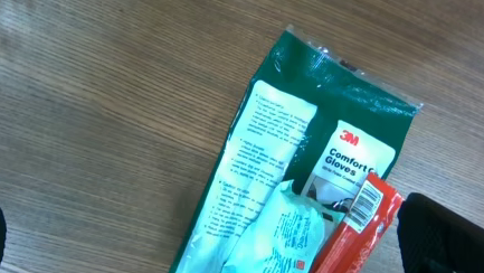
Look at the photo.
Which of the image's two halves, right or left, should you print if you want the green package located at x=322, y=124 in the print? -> right
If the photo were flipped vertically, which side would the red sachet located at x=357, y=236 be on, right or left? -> right
